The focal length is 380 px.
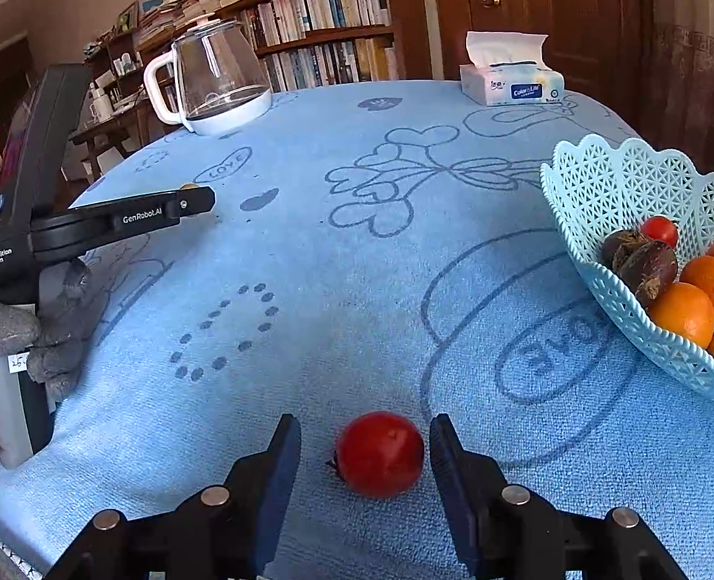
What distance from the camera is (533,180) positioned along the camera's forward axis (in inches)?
10.65

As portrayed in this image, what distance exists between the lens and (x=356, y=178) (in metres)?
0.310

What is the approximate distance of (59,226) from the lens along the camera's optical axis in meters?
0.128

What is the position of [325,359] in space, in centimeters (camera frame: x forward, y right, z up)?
(16.9, -1.5, -3.1)

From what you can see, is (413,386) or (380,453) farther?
(413,386)

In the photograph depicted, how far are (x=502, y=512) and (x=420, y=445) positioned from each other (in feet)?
0.153

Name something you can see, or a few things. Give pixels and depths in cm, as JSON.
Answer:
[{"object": "blue tablecloth", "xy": [366, 309], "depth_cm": 19.1}, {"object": "lattice basket", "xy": [666, 193], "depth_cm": 19.6}, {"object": "red tomato", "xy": [380, 453], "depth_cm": 10.5}]

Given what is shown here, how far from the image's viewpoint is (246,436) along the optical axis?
14.2 centimetres

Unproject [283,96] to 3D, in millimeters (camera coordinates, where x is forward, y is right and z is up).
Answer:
(615, -133, 356)

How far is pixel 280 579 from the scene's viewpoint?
0.316 ft

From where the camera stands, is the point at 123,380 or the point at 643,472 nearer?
the point at 643,472

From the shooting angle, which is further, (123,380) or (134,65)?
(134,65)

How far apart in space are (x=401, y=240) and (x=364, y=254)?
25mm

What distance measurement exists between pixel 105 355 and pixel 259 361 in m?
0.114

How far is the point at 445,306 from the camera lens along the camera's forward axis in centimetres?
18.4

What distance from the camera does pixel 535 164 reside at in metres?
0.292

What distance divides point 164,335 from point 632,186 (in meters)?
0.317

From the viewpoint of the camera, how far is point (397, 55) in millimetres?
1134
